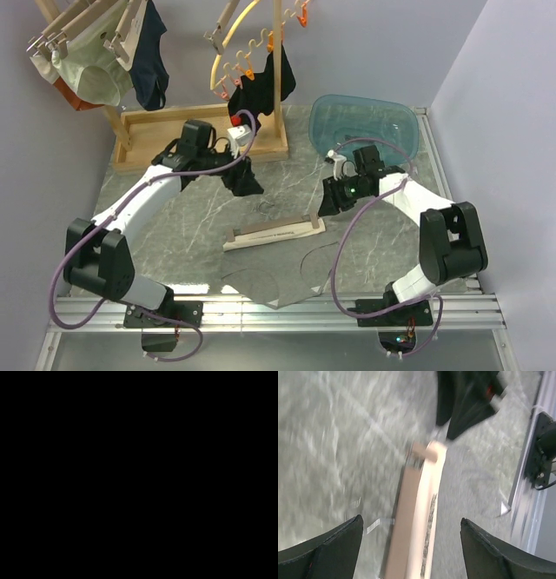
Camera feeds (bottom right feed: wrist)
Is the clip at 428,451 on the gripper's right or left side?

right

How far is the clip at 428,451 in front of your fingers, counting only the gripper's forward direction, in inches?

8.9

